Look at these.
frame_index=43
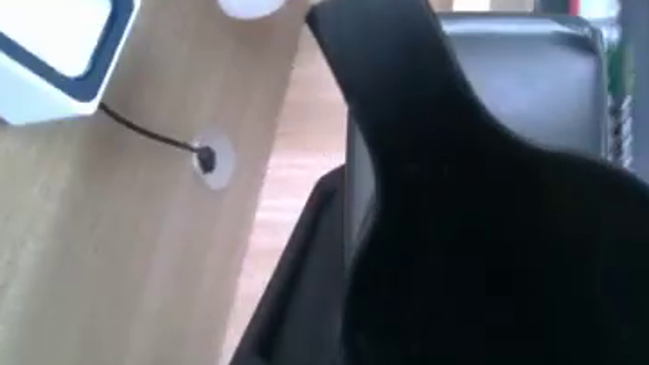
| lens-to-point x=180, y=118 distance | 51.1 cm |
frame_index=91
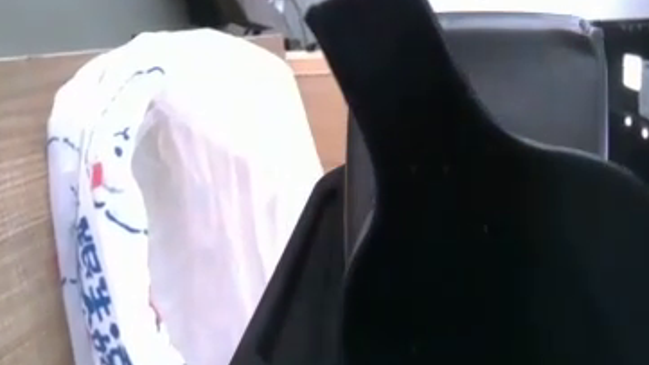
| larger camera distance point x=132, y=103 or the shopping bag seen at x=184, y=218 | The shopping bag seen at x=184, y=218 |
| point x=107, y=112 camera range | 33.6 cm |
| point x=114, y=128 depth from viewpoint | 33.0 cm |
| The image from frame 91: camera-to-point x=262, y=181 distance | 45.4 cm |
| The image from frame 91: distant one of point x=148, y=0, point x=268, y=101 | Point x=148, y=0 |
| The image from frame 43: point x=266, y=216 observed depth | 57.1 cm |
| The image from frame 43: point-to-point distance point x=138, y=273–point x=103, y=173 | 8.2 cm |
